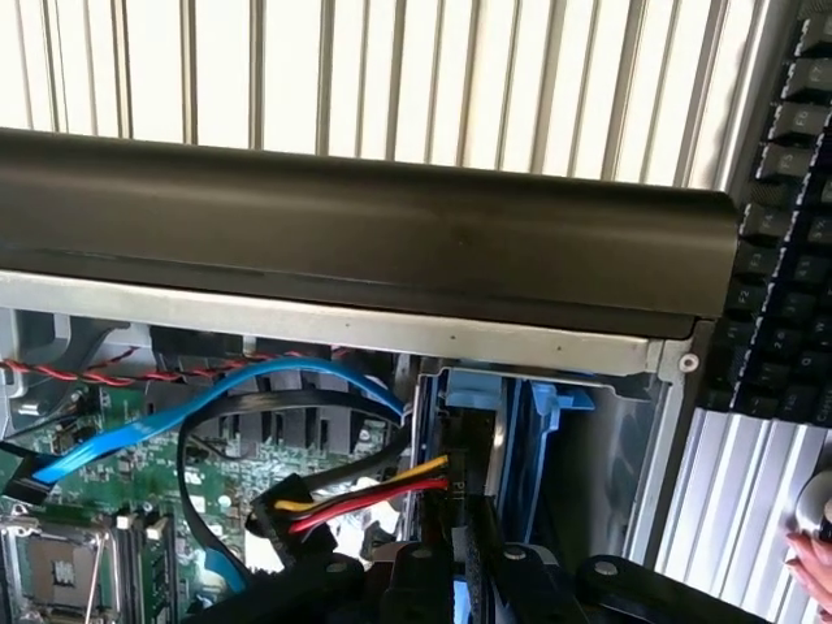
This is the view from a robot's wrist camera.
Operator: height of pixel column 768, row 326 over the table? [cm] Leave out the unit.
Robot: 3.4
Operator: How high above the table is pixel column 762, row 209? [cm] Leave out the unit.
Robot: 3.1
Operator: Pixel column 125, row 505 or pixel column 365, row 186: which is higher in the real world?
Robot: pixel column 365, row 186
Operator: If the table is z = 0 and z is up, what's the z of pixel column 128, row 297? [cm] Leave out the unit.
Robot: 17.3
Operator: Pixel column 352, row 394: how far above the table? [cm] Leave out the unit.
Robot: 10.3
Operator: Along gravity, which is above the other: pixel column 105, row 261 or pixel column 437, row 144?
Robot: pixel column 105, row 261
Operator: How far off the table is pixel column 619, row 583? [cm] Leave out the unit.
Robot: 22.1
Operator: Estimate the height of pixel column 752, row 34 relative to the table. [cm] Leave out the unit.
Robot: 0.0
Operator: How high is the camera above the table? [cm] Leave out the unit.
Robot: 30.2
